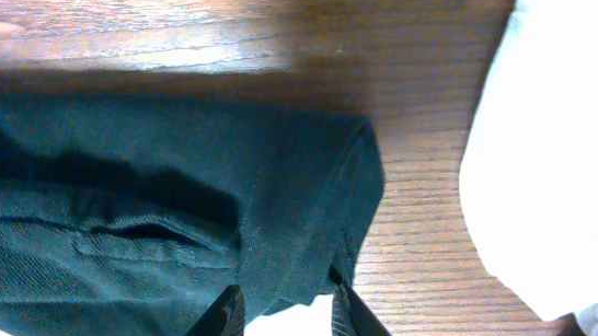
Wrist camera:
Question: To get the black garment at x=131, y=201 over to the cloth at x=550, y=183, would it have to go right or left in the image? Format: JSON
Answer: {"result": "right"}

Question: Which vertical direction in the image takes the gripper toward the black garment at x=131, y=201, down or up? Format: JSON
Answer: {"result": "up"}

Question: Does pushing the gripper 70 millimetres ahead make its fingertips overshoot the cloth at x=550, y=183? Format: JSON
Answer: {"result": true}

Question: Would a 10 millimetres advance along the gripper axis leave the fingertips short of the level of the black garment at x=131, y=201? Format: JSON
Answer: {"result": true}

